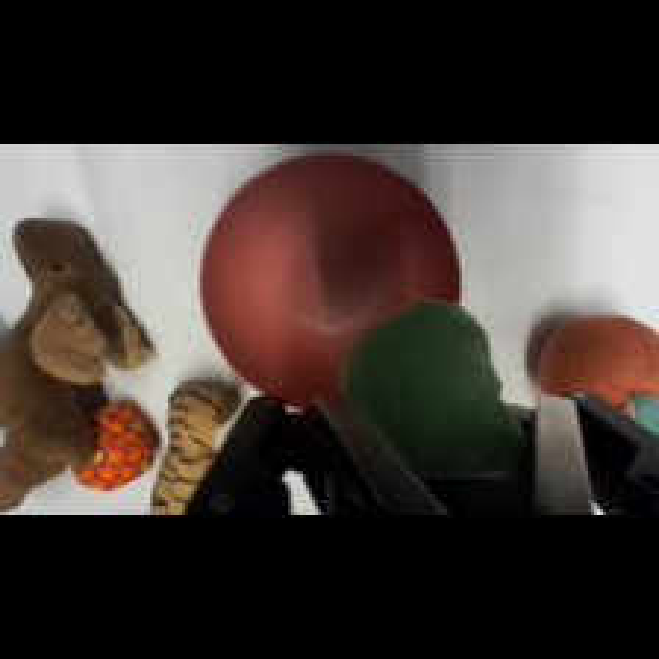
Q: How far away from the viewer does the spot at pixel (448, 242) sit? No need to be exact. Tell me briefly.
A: 235 millimeters or so.
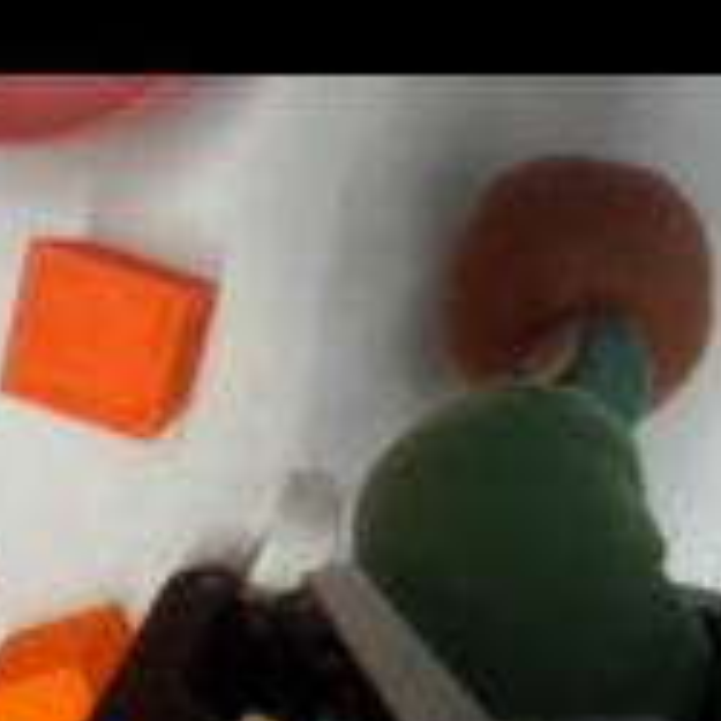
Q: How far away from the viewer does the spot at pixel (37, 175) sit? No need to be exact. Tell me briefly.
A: 277 millimeters or so.
